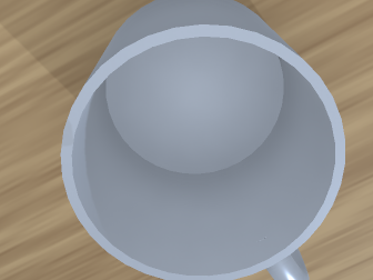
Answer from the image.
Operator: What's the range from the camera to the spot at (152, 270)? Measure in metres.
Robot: roughly 0.152 m
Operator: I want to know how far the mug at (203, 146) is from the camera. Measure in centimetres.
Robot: roughly 21.6 cm
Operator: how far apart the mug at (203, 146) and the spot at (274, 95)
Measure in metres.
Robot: roughly 0.038 m
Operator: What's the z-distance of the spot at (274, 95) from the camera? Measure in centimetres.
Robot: roughly 20.8 cm
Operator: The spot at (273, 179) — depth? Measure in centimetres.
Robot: roughly 18.6 cm
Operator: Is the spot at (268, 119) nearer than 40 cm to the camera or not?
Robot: yes
